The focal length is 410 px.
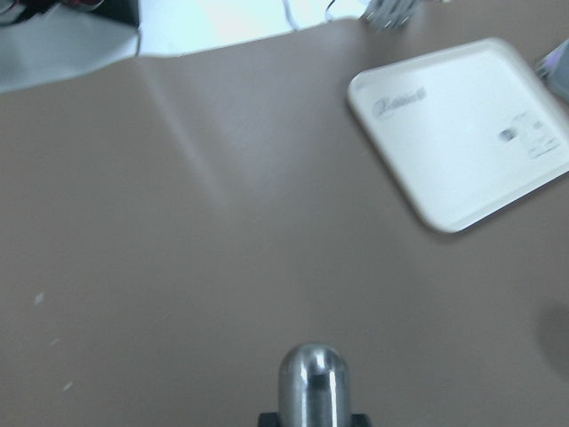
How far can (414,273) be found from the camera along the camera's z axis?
42.5 centimetres

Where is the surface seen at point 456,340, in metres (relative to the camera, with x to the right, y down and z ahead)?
(0.168, 0.122, 0.406)

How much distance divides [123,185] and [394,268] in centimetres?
27.5

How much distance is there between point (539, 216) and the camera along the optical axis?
0.508m

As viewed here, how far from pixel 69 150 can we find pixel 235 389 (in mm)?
258

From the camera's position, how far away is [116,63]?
432 mm

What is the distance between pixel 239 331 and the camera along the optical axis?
0.353 meters

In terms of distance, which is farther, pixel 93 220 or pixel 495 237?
pixel 495 237

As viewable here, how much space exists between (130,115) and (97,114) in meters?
0.030

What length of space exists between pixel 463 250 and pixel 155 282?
324mm

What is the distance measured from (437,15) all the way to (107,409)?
25.70 inches

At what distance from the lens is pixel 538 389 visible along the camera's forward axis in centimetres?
40.8

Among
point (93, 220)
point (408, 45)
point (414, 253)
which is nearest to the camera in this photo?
point (93, 220)

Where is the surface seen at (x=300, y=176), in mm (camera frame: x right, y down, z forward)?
(16, -42, 436)

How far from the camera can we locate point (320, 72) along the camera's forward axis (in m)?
0.507

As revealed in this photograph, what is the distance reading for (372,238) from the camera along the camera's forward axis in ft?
1.406

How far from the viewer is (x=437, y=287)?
1.394 feet

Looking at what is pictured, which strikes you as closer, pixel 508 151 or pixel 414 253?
pixel 414 253

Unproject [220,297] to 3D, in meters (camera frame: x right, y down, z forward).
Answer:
(-0.057, 0.071, 0.361)

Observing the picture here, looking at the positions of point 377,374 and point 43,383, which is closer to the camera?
point 43,383

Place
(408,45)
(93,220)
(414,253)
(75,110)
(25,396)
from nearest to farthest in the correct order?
(25,396) → (93,220) → (75,110) → (414,253) → (408,45)

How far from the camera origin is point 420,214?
1.494ft

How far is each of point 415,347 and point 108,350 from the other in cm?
27.1
